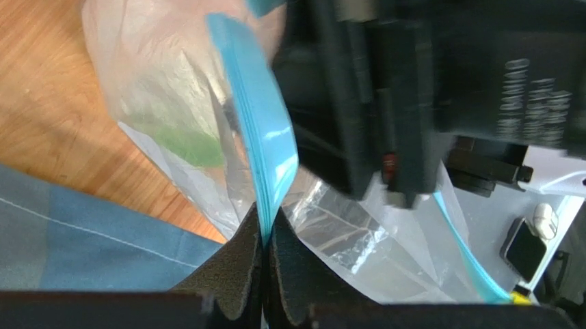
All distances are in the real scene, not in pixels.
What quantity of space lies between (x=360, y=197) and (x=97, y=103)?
20.8 cm

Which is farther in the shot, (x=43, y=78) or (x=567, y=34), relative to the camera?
(x=43, y=78)

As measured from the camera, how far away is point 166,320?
0.03 metres

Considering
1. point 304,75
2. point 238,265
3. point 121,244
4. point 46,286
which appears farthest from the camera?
point 121,244

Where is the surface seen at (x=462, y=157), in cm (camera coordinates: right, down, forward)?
(14.0, -0.6, 37.5)

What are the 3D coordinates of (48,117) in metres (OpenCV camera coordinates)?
(-0.158, -0.031, 0.276)

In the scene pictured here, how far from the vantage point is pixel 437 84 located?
0.400 feet

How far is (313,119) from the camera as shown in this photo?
0.16 m

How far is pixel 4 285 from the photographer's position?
0.18m

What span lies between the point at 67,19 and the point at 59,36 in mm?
12

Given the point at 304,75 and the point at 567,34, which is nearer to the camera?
the point at 567,34

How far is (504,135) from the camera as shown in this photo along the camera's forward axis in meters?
0.12

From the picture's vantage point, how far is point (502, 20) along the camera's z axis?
107 mm

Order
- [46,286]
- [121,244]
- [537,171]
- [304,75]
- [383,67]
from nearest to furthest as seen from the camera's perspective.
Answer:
[383,67]
[304,75]
[46,286]
[121,244]
[537,171]

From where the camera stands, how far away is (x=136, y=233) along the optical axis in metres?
0.27

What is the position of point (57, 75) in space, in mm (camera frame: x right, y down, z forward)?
(-151, -57, 273)

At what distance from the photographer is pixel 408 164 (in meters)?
0.14

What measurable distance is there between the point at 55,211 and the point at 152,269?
0.220ft

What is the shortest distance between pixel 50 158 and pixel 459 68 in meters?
0.26

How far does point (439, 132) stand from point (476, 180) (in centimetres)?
26.7

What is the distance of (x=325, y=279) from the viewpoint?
87 millimetres

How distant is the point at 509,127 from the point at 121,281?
207 mm

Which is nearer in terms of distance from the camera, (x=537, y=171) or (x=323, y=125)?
(x=323, y=125)
